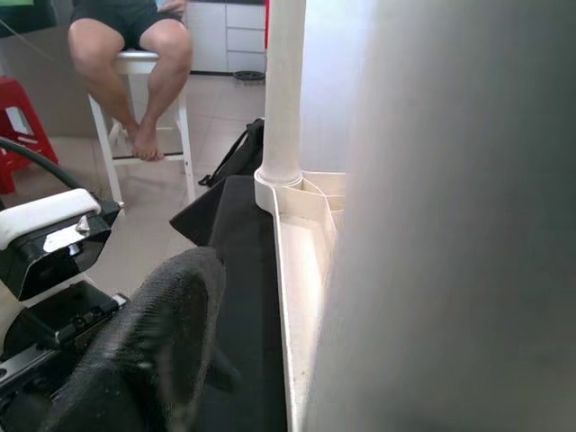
- How far back from the lens is the surface at x=106, y=139 in cm? Roughly is fine.
- The surface at x=106, y=139 sits about 117 centimeters away.
- What is the distance between the camera and the surface at x=14, y=265 in cm? Roughly is fine.
- I'd estimate 15 centimeters.
- How far from the camera would you say the surface at x=276, y=110 is in cm? Roughly is fine.
- 40 centimeters from the camera.
- For this image, is the surface at x=170, y=340 less than 12 centimeters away from the camera? Yes or no?
- yes
- For this image, is the surface at x=144, y=24 less than 50 centimeters away from the camera? Yes or no?
- no
- How far does the camera sit from the surface at x=500, y=346 in cm? Roughly is fine.
- That's 6 centimeters.
- What distance separates the surface at x=410, y=74 from the surface at x=170, y=340 in cm? Roughly is fine.
- About 9 centimeters, straight-line.
- Give me the depth of the surface at x=410, y=74. Use cm. Roughly is fine.
- Roughly 11 centimeters.
